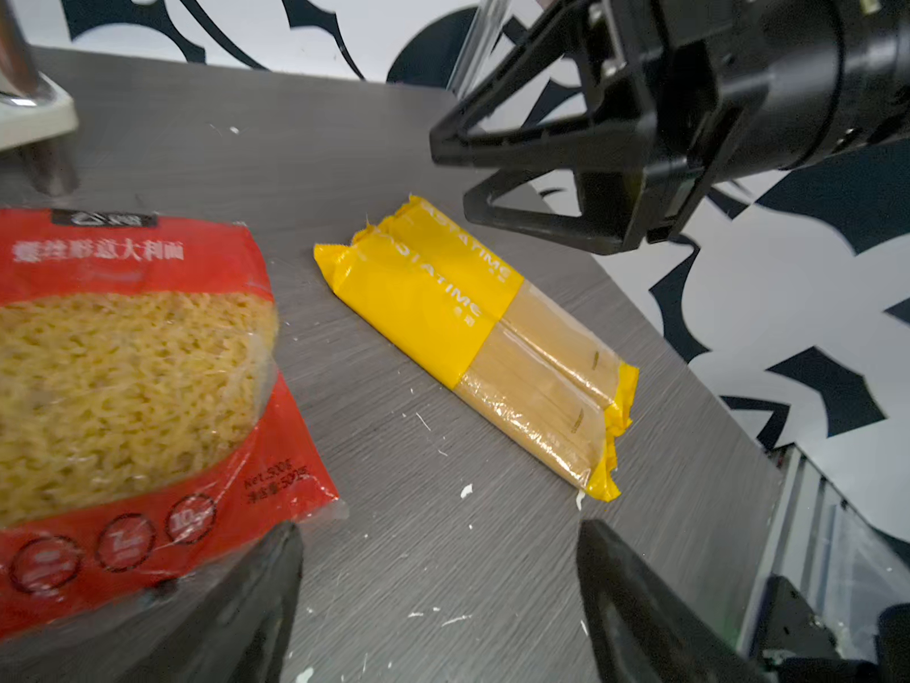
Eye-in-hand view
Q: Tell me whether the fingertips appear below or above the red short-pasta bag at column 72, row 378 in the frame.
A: below
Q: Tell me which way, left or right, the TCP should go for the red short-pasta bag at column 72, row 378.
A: left
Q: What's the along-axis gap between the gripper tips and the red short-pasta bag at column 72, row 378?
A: 9.3 cm
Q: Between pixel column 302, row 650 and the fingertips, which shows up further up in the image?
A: the fingertips
